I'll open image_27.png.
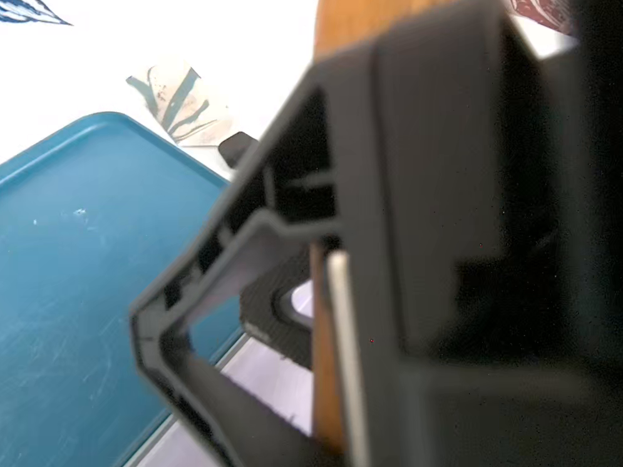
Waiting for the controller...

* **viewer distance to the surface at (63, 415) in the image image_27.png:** 10.9 in.
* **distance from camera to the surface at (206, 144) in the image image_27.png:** 16.0 in.
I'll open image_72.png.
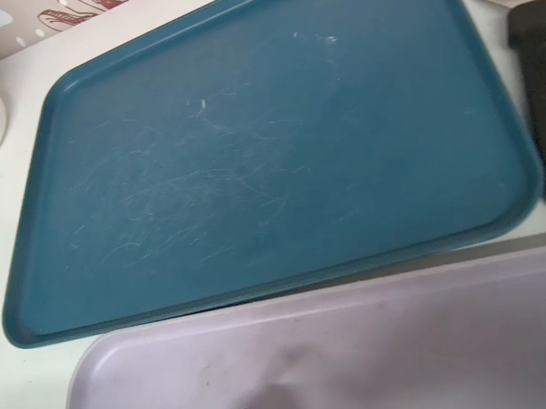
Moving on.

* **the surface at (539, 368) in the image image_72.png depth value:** 6.6 in.
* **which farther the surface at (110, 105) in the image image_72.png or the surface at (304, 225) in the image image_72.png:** The surface at (110, 105) in the image image_72.png.
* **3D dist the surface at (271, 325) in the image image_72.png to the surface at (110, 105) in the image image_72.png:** 10.3 in.
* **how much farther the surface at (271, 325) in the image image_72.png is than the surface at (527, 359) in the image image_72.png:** 1.8 in.
